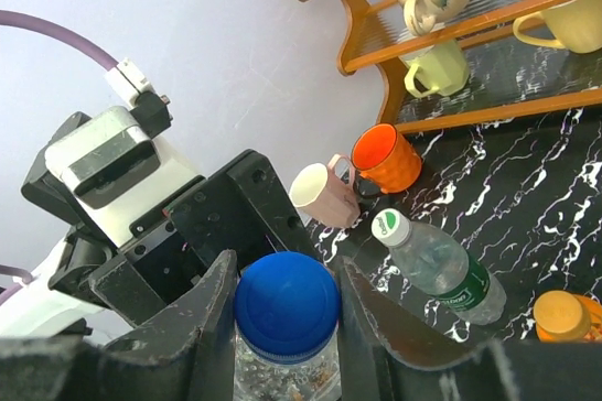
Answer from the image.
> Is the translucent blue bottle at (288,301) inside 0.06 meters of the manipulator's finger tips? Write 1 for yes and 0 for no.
1
